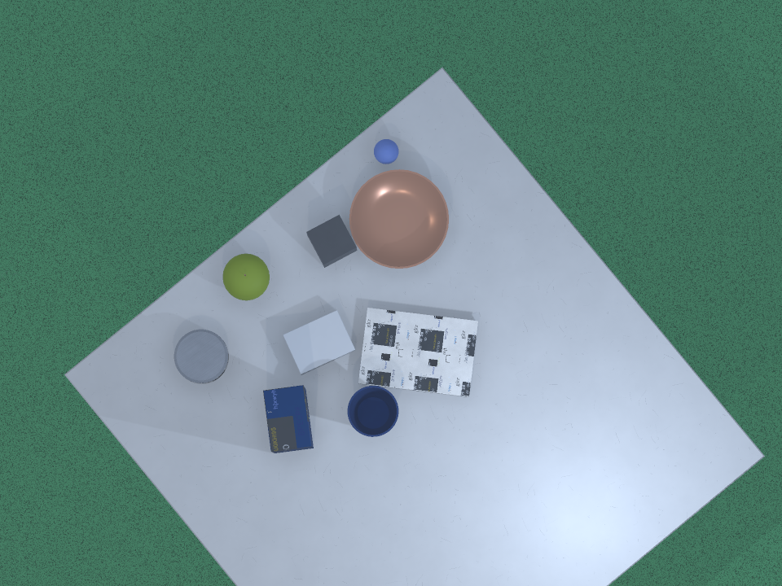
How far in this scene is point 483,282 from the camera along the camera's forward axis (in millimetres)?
4707

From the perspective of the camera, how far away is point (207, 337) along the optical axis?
15.303ft

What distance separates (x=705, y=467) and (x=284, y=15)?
4.056 ft

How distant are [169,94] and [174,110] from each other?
3.1 centimetres

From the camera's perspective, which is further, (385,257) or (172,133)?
(172,133)

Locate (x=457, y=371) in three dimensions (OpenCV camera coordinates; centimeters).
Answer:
(10.5, 12.4, 468.0)

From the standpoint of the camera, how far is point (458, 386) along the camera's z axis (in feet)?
15.347

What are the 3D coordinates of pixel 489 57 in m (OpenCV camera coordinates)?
(0.179, -0.425, 5.353)

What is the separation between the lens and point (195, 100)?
5.345 meters

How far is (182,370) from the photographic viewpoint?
466.0cm

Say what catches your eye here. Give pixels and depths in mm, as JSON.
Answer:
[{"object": "box", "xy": [318, 342], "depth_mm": 4673}, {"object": "ball", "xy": [386, 151], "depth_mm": 4682}]

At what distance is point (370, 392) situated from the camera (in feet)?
15.255

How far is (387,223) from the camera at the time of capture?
4.710m

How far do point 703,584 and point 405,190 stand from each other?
1.040 m

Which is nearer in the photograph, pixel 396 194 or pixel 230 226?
pixel 396 194

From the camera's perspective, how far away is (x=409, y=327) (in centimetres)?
468.4

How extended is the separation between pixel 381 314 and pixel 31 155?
3.116ft
